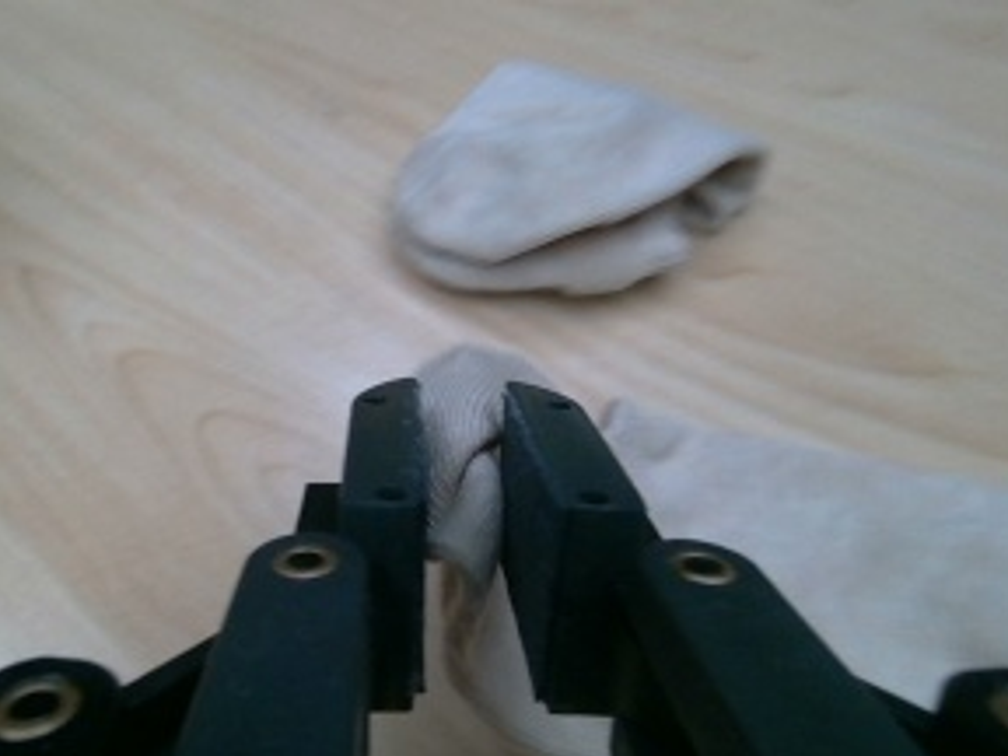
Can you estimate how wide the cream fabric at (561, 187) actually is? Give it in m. About 0.083 m
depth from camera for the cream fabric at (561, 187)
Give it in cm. About 18.0 cm
